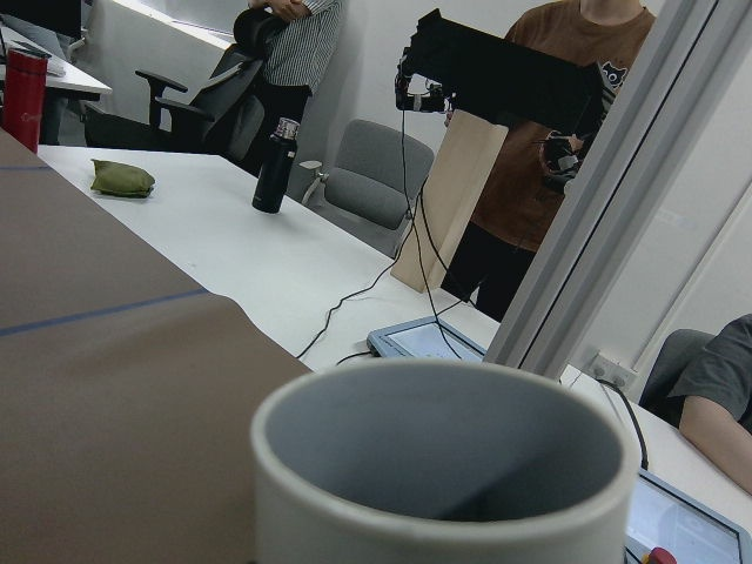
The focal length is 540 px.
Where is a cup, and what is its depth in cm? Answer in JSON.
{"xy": [393, 461], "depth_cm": 15.6}
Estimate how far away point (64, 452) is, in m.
0.42
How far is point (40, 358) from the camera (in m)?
0.50
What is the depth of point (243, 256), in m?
1.09
